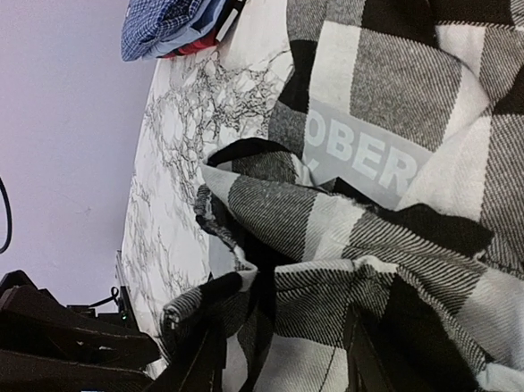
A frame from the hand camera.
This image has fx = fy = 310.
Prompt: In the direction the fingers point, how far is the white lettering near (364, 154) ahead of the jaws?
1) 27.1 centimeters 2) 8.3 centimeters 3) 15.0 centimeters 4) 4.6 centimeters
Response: 4

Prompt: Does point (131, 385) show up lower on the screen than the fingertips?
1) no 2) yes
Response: 2

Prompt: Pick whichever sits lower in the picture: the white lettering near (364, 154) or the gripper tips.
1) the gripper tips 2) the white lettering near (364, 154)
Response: 1

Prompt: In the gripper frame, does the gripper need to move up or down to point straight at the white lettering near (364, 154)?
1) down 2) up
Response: 2

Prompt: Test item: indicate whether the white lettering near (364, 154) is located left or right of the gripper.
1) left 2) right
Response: 2

